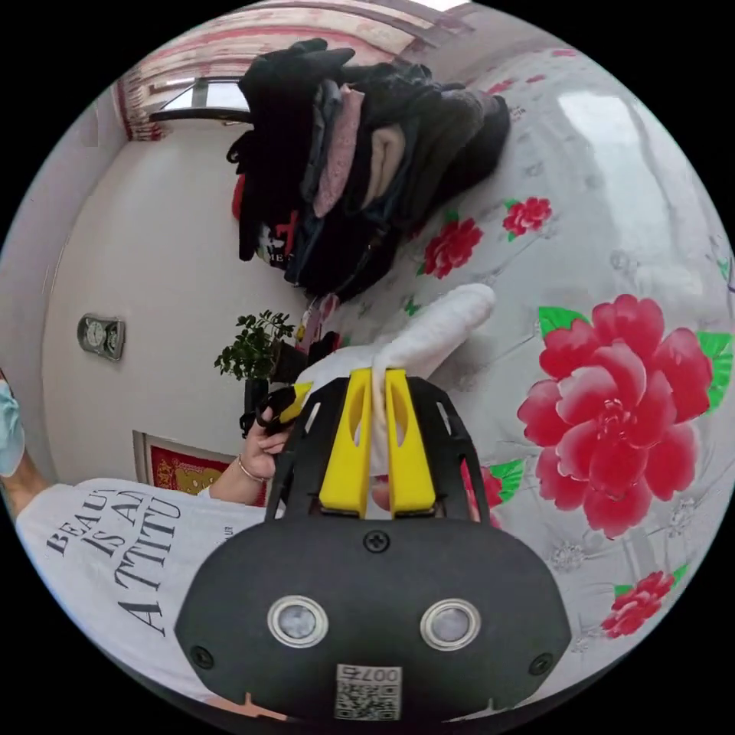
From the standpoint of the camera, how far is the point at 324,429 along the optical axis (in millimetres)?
82

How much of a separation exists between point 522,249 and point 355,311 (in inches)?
19.66

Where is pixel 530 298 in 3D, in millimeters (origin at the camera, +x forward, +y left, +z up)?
(188, -176, 82)

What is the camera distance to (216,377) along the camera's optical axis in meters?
1.196

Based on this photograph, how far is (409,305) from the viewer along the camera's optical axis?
397 millimetres

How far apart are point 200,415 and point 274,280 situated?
1035 mm

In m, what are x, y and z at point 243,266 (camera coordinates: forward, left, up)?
(1.174, 0.833, 0.708)

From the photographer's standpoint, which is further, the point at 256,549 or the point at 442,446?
the point at 442,446

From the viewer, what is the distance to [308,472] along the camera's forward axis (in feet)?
0.218

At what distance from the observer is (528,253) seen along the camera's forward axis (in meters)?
0.192

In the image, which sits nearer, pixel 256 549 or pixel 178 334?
pixel 256 549

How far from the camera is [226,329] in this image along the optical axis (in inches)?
46.95

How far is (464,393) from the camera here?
24.0cm

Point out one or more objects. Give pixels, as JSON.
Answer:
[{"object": "flowered bed", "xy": [611, 253]}, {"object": "white shirt", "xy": [428, 341]}]

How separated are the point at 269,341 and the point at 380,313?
0.710 metres

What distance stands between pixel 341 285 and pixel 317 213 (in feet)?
0.902

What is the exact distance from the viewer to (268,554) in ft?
0.127

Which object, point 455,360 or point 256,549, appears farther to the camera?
point 455,360
